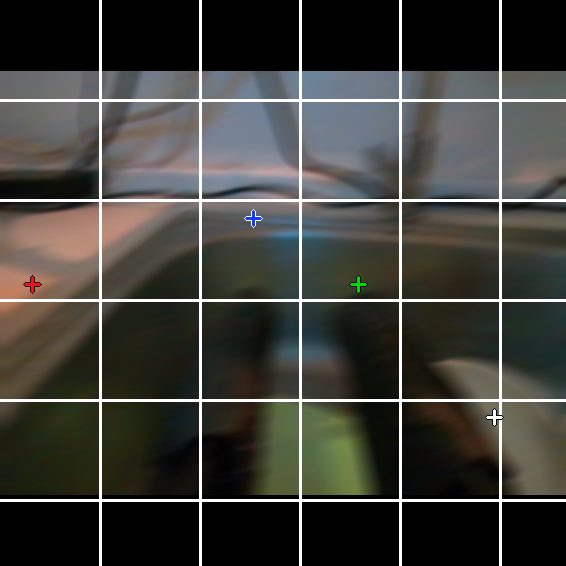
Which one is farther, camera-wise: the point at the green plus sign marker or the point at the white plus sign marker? The point at the green plus sign marker is more distant.
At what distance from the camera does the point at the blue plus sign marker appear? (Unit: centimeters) It's 40 centimeters away.
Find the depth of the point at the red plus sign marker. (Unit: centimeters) I'd say 28 centimeters.
